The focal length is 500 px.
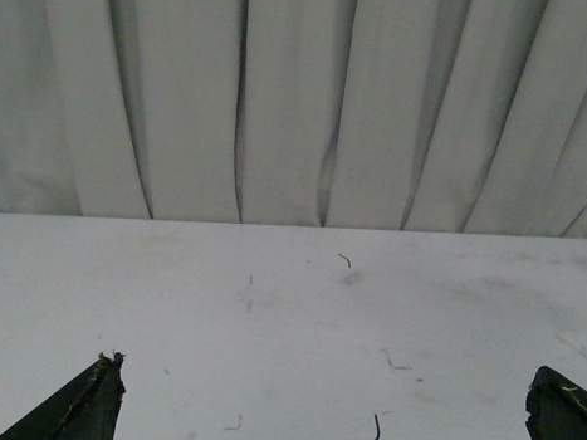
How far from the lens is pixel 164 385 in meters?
0.429

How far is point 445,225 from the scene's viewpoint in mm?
704

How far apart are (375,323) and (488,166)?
0.272m

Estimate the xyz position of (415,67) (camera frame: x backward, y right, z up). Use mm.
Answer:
(-573, 135, 168)

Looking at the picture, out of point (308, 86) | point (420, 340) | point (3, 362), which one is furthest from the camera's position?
point (308, 86)

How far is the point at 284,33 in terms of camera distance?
55.6 centimetres

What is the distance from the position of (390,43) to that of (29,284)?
48.2cm

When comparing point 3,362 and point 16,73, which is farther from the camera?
point 16,73

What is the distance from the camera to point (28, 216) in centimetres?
69.4

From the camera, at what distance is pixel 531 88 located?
58.5cm

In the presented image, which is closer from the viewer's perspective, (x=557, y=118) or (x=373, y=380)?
(x=373, y=380)

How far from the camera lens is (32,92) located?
601 mm

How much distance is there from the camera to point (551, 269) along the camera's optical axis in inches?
25.15

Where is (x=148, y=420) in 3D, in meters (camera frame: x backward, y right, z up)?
(-0.392, -0.118, -0.163)

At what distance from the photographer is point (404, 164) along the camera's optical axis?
2.107ft

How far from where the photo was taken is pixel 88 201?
0.677 m

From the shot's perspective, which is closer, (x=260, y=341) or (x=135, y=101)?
(x=260, y=341)

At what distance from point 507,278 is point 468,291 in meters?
0.063

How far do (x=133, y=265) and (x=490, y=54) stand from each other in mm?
475

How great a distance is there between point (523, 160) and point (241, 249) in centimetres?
36.6

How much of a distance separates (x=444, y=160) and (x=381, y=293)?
193 mm

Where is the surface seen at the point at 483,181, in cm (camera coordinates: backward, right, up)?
(-66.5, 24.6, 4.9)

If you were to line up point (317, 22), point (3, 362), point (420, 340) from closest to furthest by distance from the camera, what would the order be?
point (3, 362)
point (420, 340)
point (317, 22)
